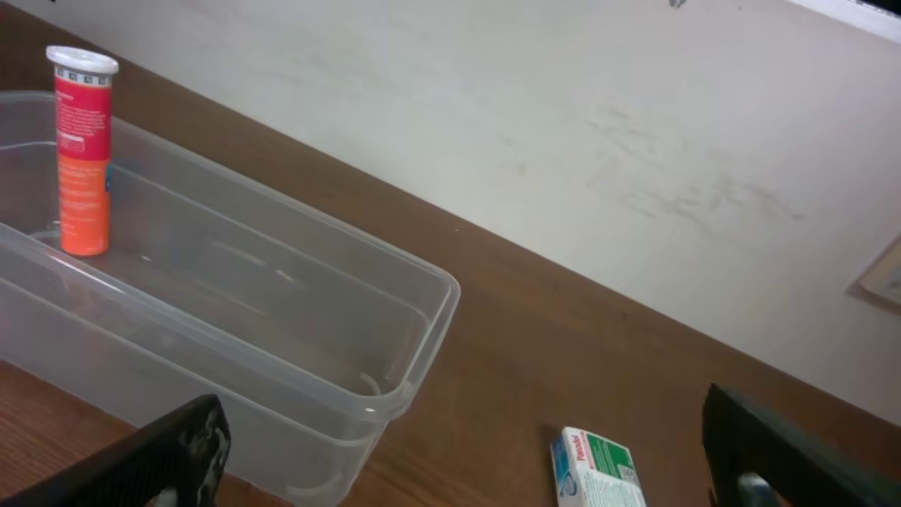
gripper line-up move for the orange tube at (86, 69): 217 millimetres to the left; 58 millimetres up
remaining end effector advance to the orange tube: 218 millimetres
